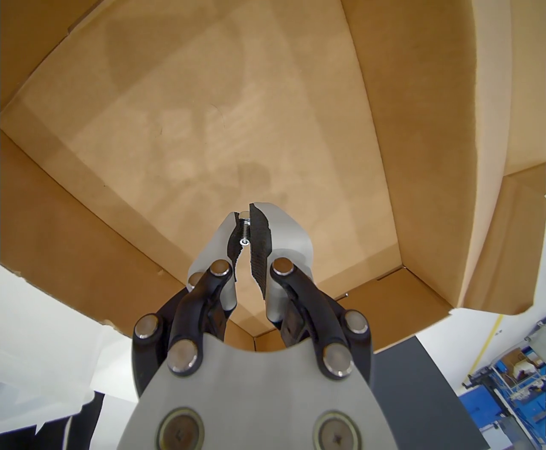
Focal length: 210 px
What is the distance between the camera and pixel (x=120, y=120)?
Answer: 4.7 inches.
quick q: pixel (x=182, y=175) under 4 inches from the cam?
Answer: No.
Between pixel (x=97, y=269) and pixel (x=182, y=175), how far is it?
Answer: 3.1 inches.
From where this photo was taken, how far away is pixel (x=459, y=87)?
Answer: 3.2 inches.
Taking 11 inches as the threshold, is pixel (x=125, y=131) beyond it from the camera?
Answer: No.
Please tell me the depth of pixel (x=456, y=213) as seen from the camera.
Answer: 4.7 inches.
Pixel (x=97, y=269) is further than pixel (x=237, y=13) by how much?
Answer: 1.1 inches.
